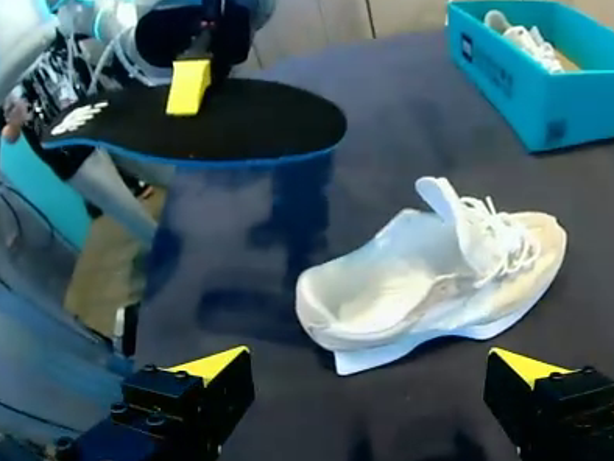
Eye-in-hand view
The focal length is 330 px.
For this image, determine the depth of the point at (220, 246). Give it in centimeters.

48.5 centimeters, roughly.

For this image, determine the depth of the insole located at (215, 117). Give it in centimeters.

19.7 centimeters, roughly.

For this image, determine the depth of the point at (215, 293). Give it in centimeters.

43.6 centimeters, roughly.

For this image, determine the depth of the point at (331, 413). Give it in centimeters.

29.7 centimeters, roughly.

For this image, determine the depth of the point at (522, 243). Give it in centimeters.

24.4 centimeters, roughly.

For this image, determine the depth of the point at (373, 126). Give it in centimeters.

54.1 centimeters, roughly.

